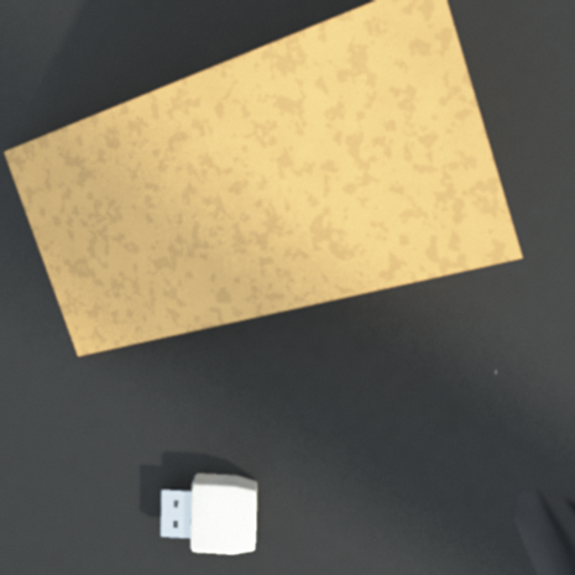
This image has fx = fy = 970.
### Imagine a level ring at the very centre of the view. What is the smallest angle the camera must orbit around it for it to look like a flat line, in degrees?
81 degrees

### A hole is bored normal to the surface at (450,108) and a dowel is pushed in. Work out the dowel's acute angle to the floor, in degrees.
64 degrees

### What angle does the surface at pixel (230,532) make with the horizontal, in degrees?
1 degree

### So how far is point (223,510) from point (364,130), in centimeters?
11.6cm

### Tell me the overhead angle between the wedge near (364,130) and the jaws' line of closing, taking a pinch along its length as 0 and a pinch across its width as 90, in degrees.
19 degrees

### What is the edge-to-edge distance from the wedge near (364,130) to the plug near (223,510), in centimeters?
4.3cm

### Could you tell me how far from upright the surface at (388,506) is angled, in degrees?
90 degrees

